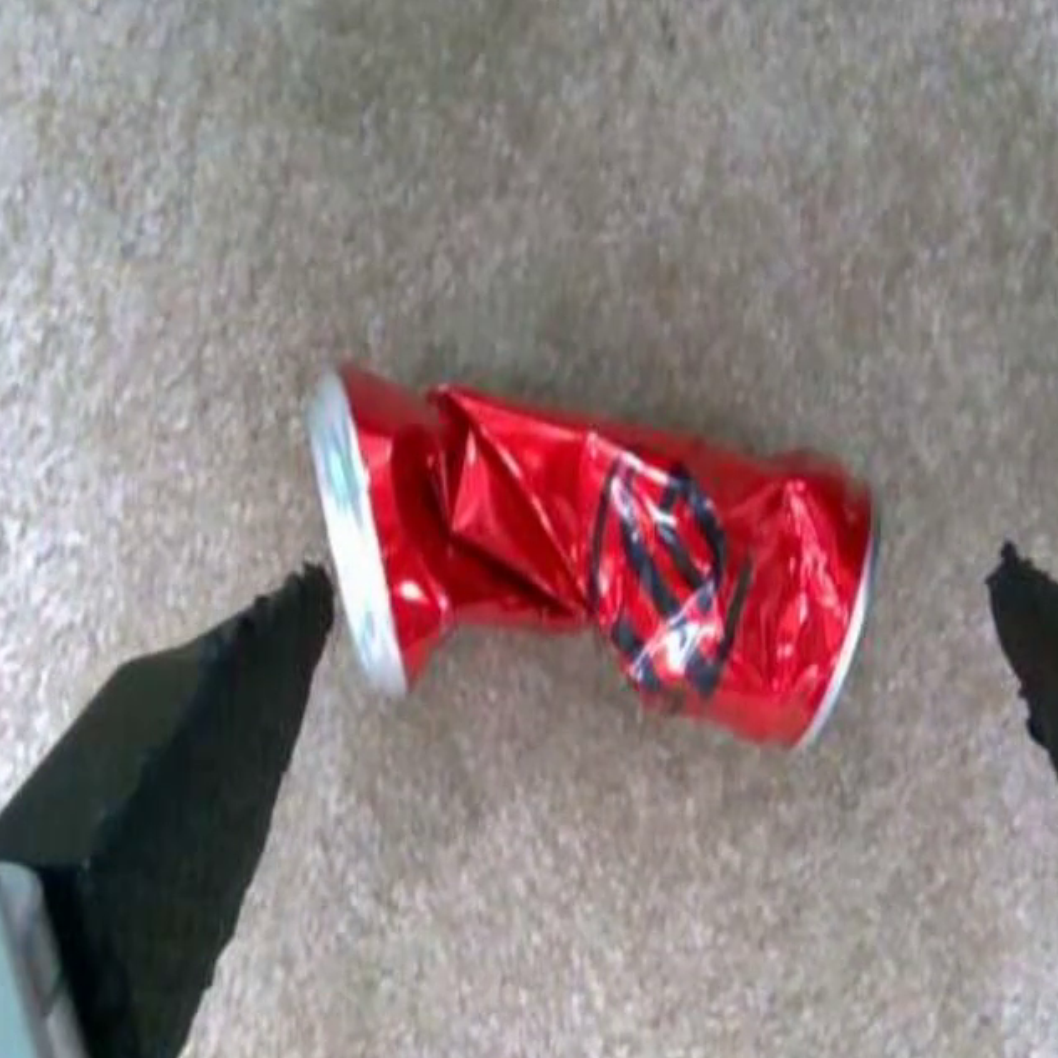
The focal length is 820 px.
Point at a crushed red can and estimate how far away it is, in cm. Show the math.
Location: (601, 548)
Endpoints: (323, 520), (865, 625)
Apparent span = √((865 - 323)² + (625 - 520)²) = 552 px
True span ≈ 11.0 cm
Depth = focal length × true span / apparent span = 820 × 11.0 / 552 = 16.3 cm
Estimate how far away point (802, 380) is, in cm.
22.4
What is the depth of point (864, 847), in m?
0.223
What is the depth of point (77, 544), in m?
0.186
